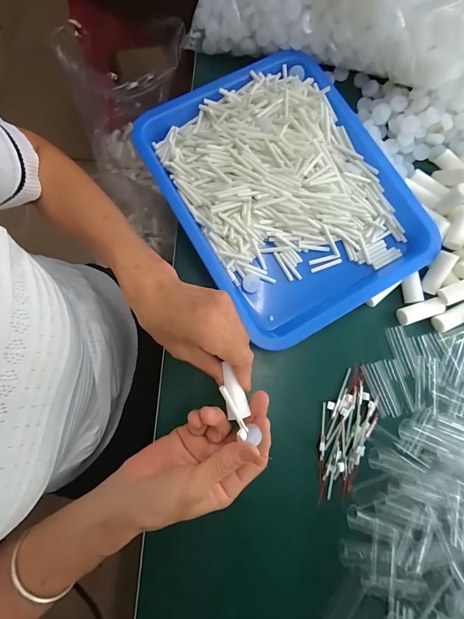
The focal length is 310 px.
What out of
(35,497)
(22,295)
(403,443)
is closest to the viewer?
(22,295)

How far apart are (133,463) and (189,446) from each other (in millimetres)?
49

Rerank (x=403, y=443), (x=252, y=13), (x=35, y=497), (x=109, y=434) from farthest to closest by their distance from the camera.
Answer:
1. (x=109, y=434)
2. (x=252, y=13)
3. (x=403, y=443)
4. (x=35, y=497)

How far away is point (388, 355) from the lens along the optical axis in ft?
1.202

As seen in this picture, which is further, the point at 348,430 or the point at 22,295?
the point at 348,430

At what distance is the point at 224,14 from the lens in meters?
0.376

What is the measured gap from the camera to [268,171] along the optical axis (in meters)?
0.359

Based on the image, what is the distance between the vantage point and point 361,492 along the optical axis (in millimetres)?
331

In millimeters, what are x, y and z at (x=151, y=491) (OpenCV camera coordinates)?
(-64, 142, 247)

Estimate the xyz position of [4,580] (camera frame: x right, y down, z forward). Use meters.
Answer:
(-0.191, 0.226, 0.265)

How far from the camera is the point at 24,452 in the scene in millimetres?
244

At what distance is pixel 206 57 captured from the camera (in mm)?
417

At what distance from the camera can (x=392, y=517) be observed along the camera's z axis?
0.326 meters

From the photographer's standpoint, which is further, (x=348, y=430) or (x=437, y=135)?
(x=437, y=135)

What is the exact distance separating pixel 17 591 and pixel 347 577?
30.1cm

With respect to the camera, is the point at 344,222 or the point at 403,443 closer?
the point at 403,443

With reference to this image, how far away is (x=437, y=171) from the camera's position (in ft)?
1.290

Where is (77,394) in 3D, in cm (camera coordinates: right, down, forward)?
(-15.2, 8.2, 30.4)

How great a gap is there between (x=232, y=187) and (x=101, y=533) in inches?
13.94

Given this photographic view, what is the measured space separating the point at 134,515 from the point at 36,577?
110 millimetres

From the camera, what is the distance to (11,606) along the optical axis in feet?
0.849

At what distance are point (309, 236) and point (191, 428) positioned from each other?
0.828 feet

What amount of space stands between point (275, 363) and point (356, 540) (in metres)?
0.191
